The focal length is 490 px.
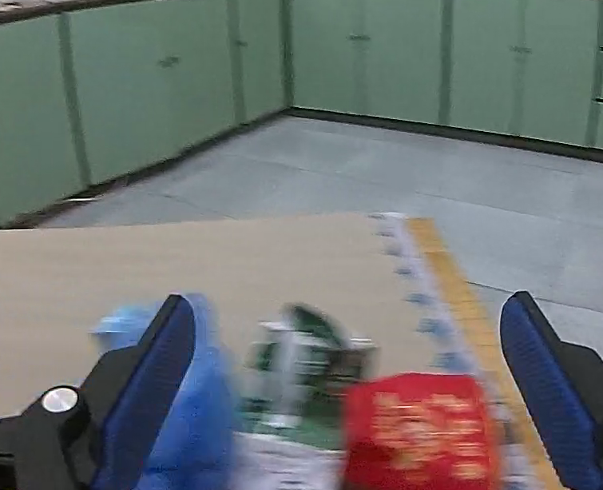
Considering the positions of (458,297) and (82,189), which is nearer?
(458,297)

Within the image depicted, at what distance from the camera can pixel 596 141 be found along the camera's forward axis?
1.84 metres

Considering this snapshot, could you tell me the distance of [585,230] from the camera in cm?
140.2

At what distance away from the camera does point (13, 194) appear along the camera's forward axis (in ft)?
5.03

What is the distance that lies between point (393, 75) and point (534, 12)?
0.77m

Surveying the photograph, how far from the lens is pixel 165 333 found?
10.6 cm

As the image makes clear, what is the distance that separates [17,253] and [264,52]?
2187 mm

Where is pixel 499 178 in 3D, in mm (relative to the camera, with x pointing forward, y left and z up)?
(1815, -783, 249)

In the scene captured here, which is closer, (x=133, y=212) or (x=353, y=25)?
(x=133, y=212)

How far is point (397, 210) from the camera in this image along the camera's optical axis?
1641mm

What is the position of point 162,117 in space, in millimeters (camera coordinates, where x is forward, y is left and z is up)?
(1992, 605, 527)

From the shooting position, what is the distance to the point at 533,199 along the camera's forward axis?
1628 mm

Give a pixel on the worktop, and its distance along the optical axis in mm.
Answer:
(29,304), 397 mm

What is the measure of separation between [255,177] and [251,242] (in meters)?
1.50

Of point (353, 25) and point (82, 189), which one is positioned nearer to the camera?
point (82, 189)

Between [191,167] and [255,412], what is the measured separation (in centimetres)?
191.1

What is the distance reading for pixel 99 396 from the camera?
8.3 centimetres

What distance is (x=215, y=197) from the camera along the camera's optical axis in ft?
5.93
